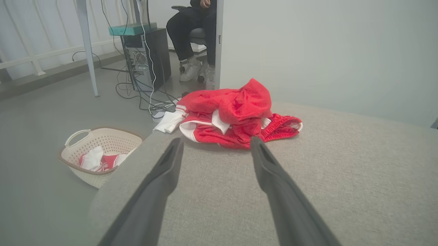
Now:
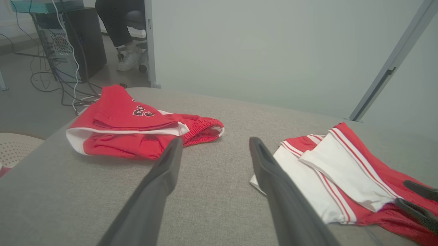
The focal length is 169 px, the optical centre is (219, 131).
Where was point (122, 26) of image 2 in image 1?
[186, 42]
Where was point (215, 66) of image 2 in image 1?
[277, 73]
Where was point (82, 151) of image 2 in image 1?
[193, 139]
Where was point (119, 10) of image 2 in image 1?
[185, 29]
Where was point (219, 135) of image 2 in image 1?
[298, 133]
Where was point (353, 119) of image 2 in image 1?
[435, 129]
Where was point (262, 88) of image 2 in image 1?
[325, 94]
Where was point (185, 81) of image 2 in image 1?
hidden
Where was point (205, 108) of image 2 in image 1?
[278, 110]
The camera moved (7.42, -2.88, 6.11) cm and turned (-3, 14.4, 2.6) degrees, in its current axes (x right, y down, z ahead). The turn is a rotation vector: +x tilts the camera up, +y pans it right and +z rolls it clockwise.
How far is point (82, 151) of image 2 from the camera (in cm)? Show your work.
Same point in image 1: (193, 139)
Lens distortion: too large to triangulate
Estimated depth ~ 24.2 cm
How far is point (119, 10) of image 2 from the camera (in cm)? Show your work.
Same point in image 1: (185, 29)
Lens distortion: too large to triangulate
Estimated depth ~ 134.7 cm
